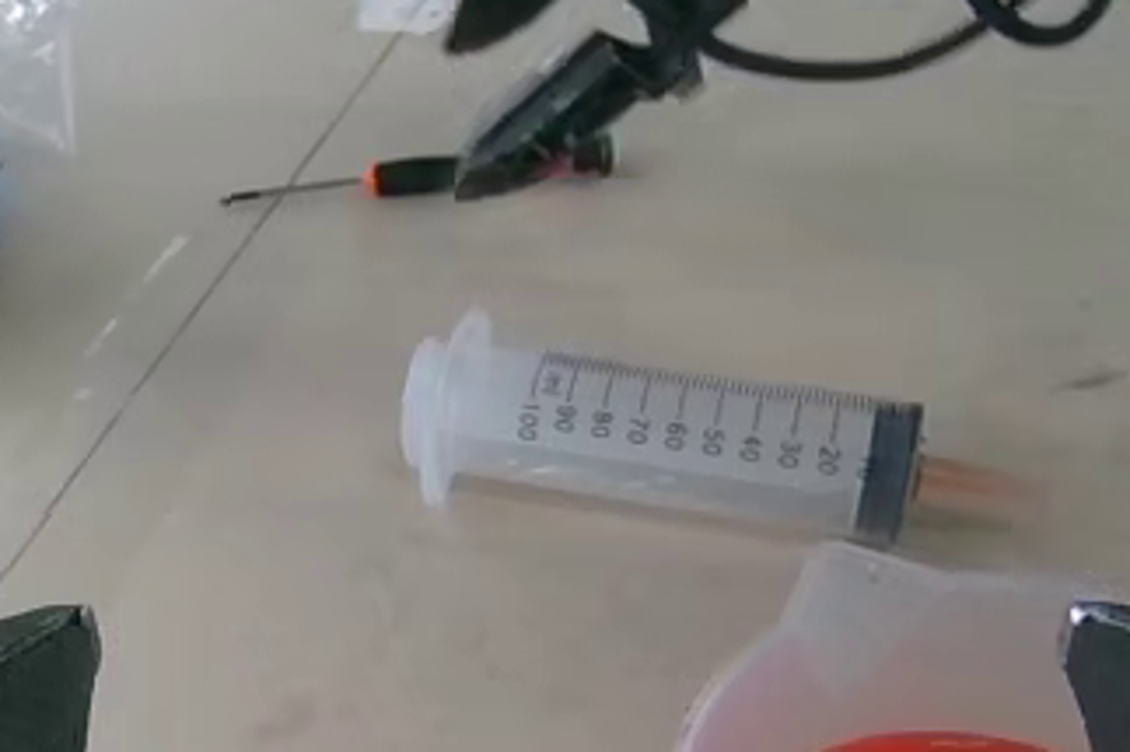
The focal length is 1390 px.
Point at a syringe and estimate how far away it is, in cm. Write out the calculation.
Position in the image: (799, 456)
Opposite edges: (403, 404), (918, 450)
Size in the image = sqrt((918 - 403)**2 + (450 - 404)**2) = 517 px
Actual size ~ 13.4 cm
Distance = focal length * actual size / size in the image = 1390 * 13.4 / 517 = 36.0 cm
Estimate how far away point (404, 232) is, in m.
0.48
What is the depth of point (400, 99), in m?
0.55
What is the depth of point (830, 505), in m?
0.35
